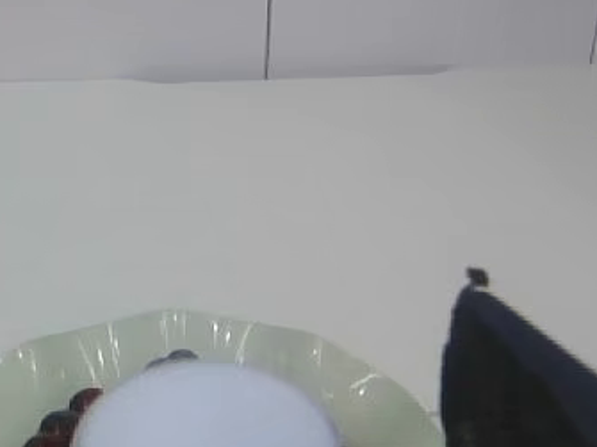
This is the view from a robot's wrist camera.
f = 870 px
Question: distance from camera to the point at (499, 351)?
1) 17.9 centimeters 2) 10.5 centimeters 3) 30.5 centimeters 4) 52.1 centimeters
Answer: 2)

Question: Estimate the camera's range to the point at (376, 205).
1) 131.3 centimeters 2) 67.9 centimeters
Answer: 2)

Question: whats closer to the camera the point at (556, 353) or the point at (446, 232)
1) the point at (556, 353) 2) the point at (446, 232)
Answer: 1)

